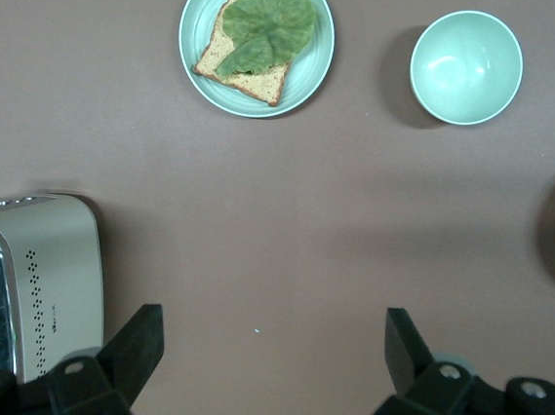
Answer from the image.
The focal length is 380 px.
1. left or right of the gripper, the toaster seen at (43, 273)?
Left
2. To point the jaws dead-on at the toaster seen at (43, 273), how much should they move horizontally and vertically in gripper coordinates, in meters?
Left by 0.263 m and down by 0.053 m
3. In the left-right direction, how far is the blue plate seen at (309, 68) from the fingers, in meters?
Right by 0.024 m
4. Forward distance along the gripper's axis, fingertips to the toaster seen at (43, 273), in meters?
0.233 m
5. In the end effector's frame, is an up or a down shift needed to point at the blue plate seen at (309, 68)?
Up
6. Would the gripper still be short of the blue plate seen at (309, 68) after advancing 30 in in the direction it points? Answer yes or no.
No
